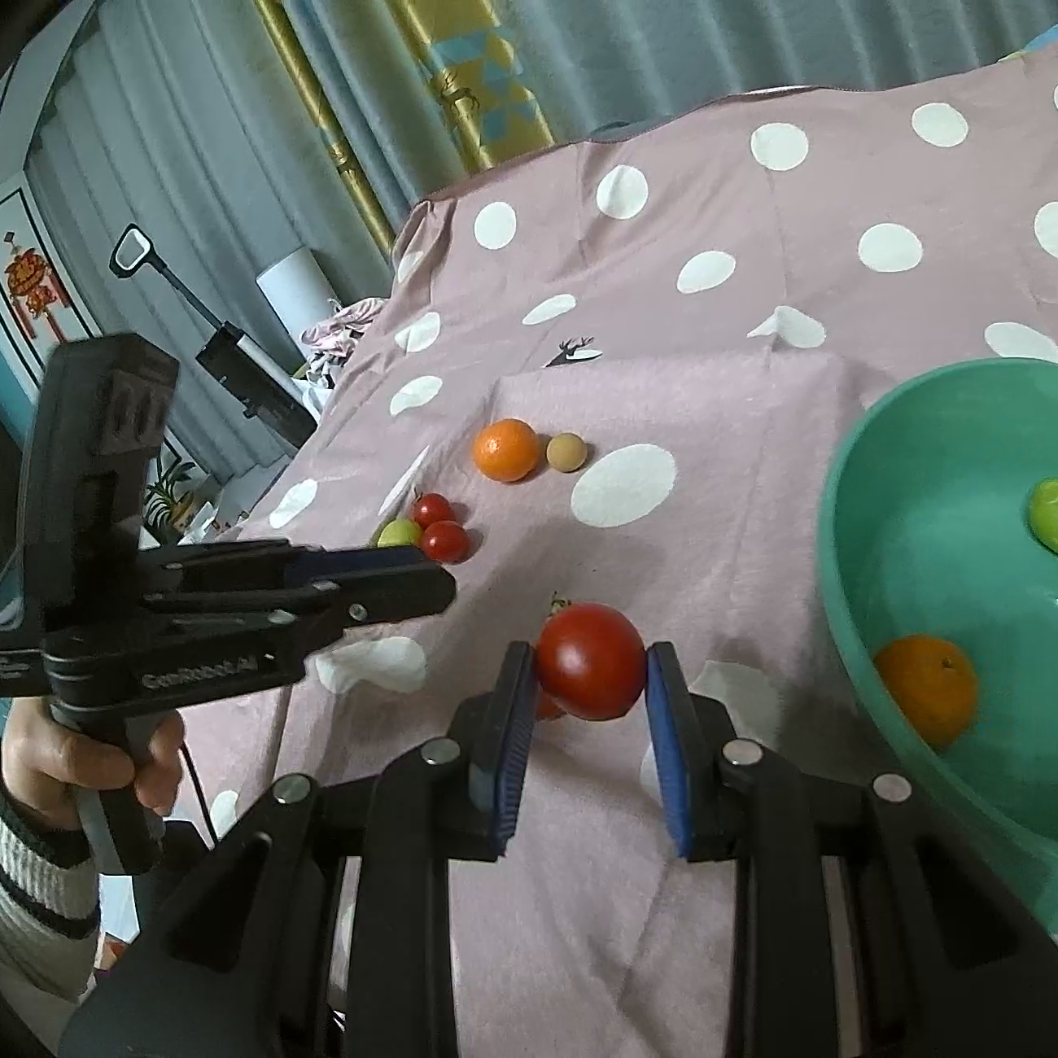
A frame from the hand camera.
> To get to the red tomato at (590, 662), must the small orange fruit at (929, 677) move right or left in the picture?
left
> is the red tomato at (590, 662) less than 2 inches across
yep
